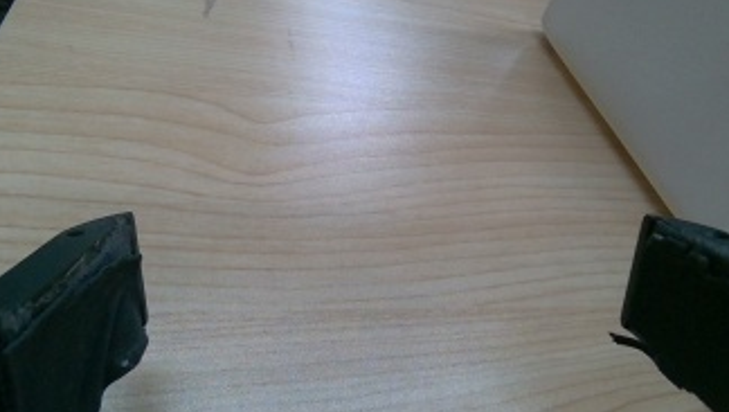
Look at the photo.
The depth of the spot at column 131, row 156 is 7.2 in.
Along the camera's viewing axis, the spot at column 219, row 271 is 6.3 in out.
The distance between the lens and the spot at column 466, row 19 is 13.1 in.
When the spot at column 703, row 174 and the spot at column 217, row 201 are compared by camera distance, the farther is the spot at column 703, row 174.
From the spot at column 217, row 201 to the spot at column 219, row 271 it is 1.2 in.
